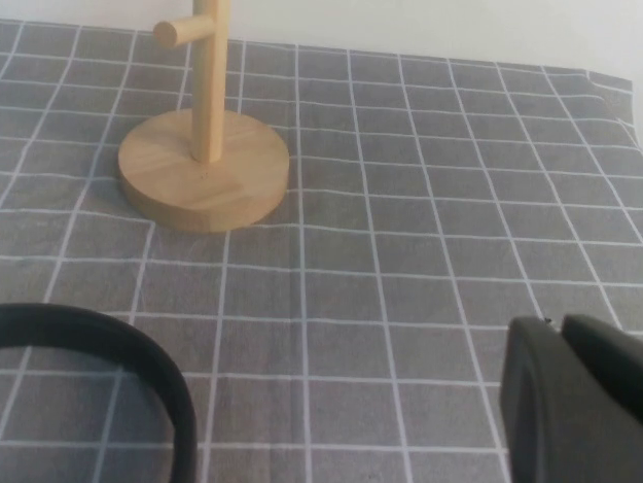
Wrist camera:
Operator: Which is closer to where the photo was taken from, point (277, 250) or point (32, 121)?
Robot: point (277, 250)
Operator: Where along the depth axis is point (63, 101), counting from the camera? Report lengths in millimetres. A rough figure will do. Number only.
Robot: 496
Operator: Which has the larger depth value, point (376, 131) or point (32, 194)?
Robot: point (376, 131)
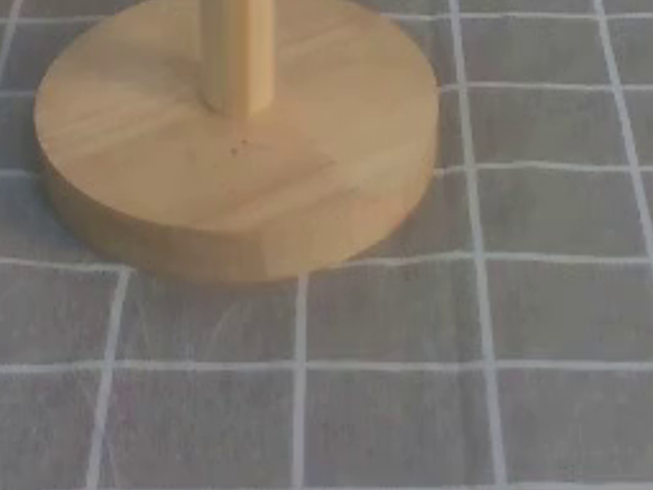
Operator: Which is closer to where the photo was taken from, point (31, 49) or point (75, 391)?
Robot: point (75, 391)
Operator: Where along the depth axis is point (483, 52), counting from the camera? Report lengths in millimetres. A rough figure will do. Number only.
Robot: 496
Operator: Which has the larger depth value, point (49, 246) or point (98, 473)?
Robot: point (49, 246)
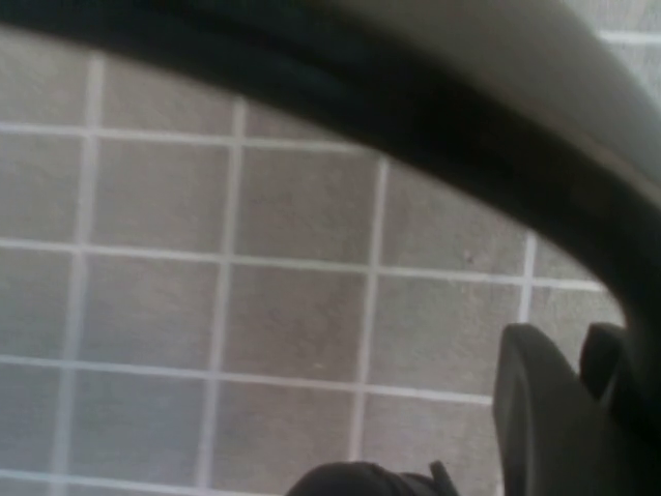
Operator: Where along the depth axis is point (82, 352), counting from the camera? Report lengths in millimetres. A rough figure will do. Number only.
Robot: 217
